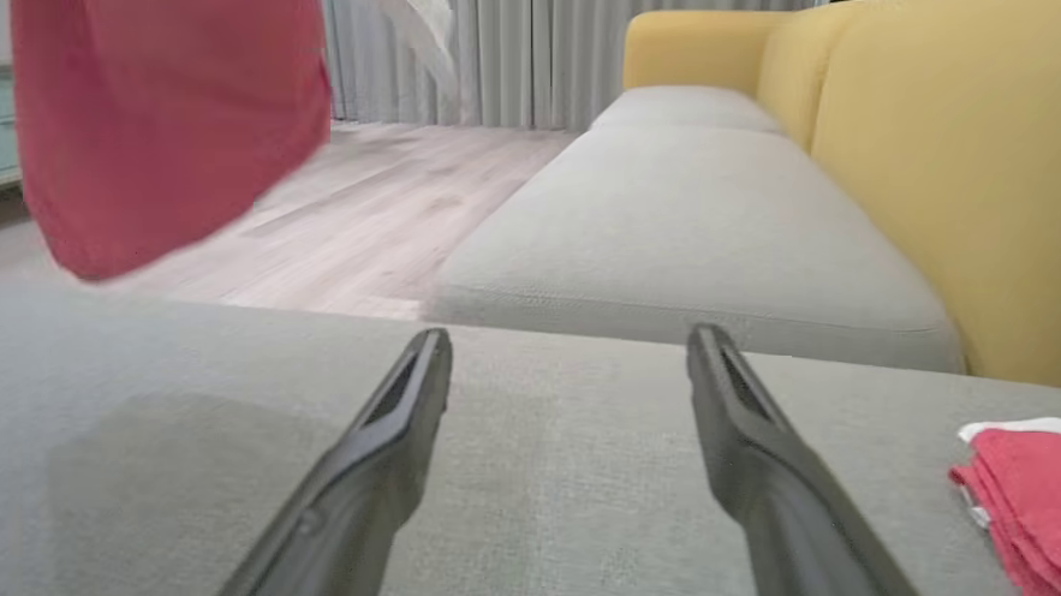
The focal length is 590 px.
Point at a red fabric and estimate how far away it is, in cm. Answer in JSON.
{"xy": [173, 89], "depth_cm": 26.6}
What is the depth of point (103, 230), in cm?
30.3
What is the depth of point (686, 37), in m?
2.555
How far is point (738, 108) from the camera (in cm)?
190.8
